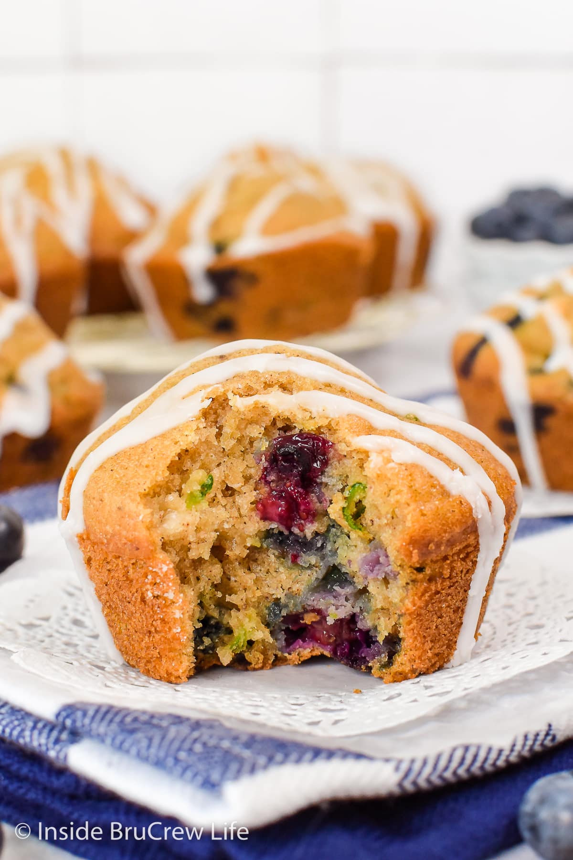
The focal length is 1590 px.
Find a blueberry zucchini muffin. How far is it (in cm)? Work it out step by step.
Position in the image: (287, 520)
Endpoints: (64, 506), (507, 533)
Span in pixels = sqrt((507 - 64)^2 + (533 - 506)^2) = 444 px
True span: about 7.5 cm
Distance = focal length * true span / span in pixels = 1590 * 7.5 / 444 = 26.9 cm
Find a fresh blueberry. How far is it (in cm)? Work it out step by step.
Position in the image: (534, 201)
Endpoints: (506, 201), (561, 201)
Span in pixels = 561 - 506 = 55 px
True span: about 1.4 cm
Distance = focal length * true span / span in pixels = 1590 * 1.4 / 55 = 40.5 cm
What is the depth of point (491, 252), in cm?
41.1
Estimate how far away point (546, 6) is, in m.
0.517
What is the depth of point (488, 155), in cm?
54.5
